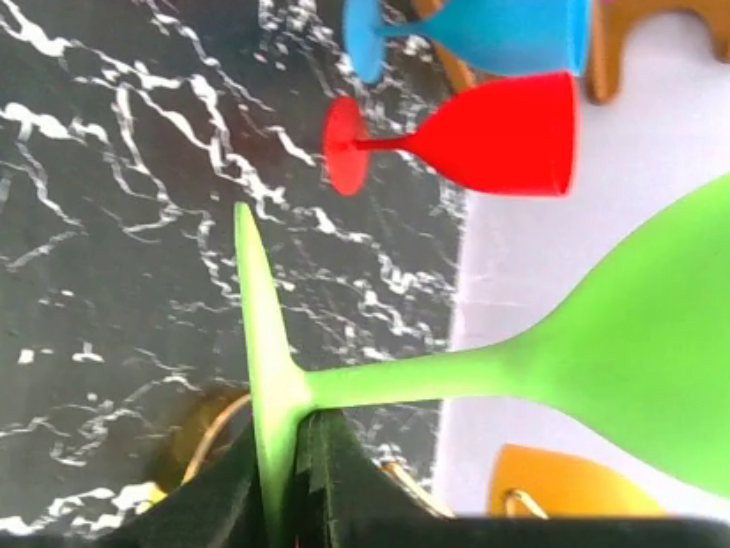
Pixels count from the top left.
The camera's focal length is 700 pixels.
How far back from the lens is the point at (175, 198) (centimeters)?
36.5 cm

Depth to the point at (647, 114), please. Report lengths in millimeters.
832 mm

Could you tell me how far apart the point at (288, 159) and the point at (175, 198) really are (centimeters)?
12.2 cm

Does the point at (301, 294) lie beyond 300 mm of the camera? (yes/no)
yes

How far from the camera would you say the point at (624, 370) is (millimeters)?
128 mm

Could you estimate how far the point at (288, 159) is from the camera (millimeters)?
471 mm

